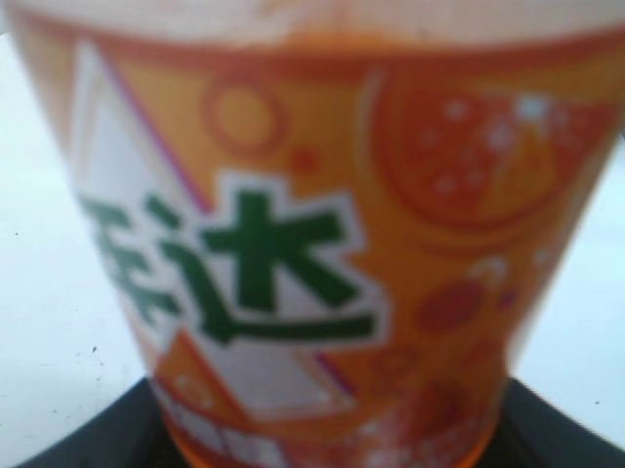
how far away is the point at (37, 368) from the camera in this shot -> 18.5cm.
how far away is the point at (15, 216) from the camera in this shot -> 24.9cm.
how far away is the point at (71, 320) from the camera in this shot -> 20.3cm.
